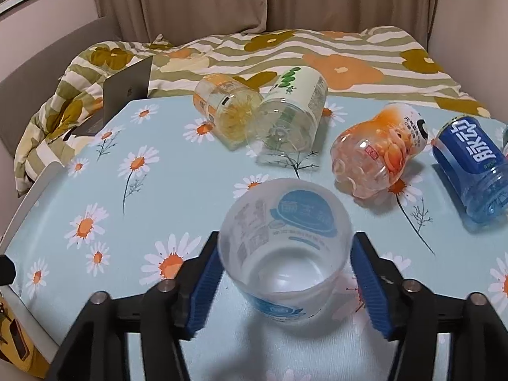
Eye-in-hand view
Find the true width of the orange bottle at pixel 381,151. A rough figure will do.
Answer: 6 cm
Depth estimate for the orange-labelled bottle at pixel 222,103, please. A rough figure will do.
Answer: 23 cm
For this photo, is the orange bottle at pixel 381,151 or the laptop closer to the camera?
Answer: the orange bottle
